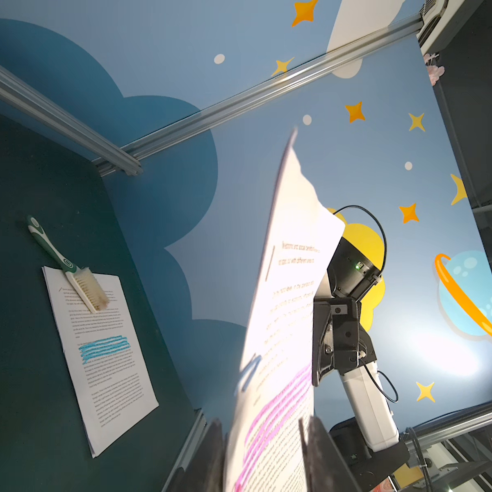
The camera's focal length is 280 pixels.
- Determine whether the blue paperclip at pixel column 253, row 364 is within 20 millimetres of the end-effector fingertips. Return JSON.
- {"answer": false}
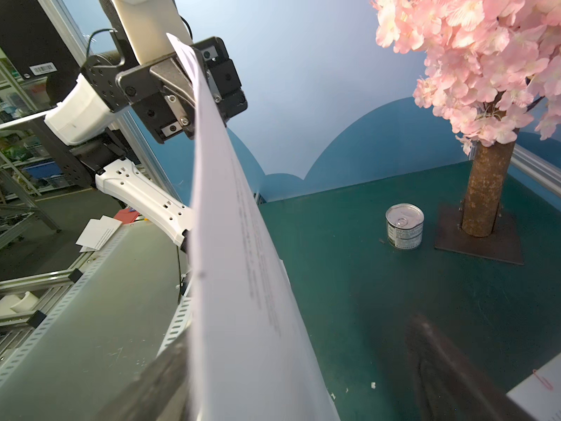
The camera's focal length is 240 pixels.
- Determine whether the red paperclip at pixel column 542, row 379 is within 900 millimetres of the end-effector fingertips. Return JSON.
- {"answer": true}
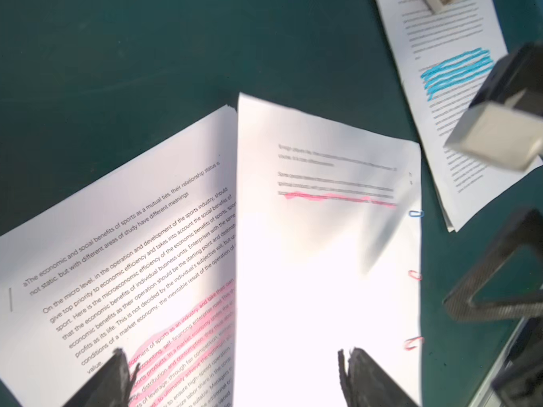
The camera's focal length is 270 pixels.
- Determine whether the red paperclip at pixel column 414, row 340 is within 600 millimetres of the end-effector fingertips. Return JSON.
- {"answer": true}
